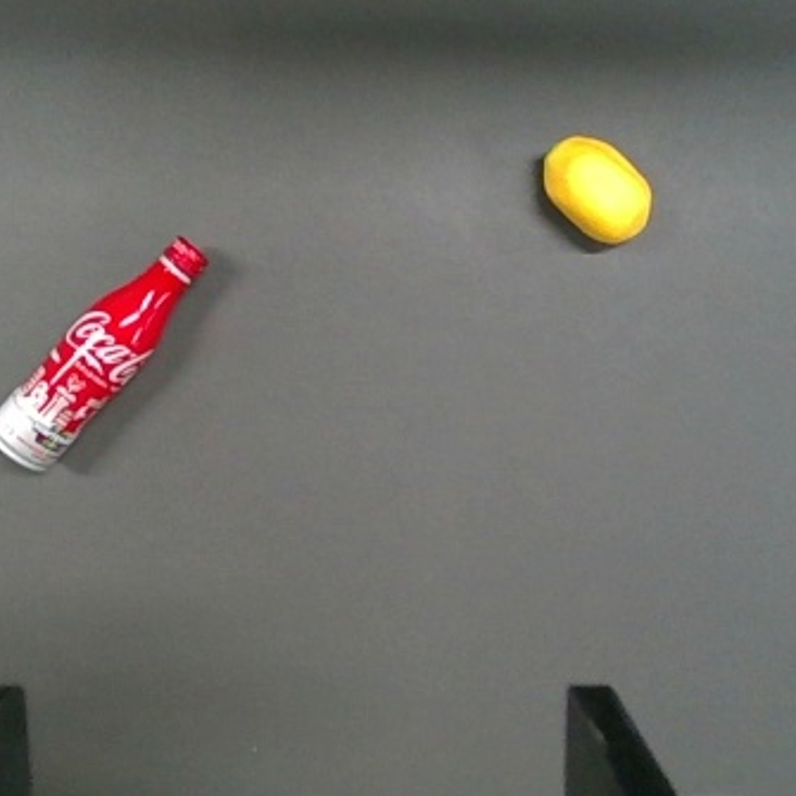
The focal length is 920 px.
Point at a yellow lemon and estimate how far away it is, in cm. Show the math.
Location: (595, 184)
Opposite edges: (556, 147), (640, 231)
Span in pixels = √((640 − 556)² + (231 − 147)²) = 119 px
Physical span ≈ 8.0 cm
Distance = focal length × physical span / span in pixels = 920 × 8.0 / 119 = 61.8 cm
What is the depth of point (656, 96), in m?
0.644
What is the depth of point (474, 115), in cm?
64.5
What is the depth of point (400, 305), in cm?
65.5
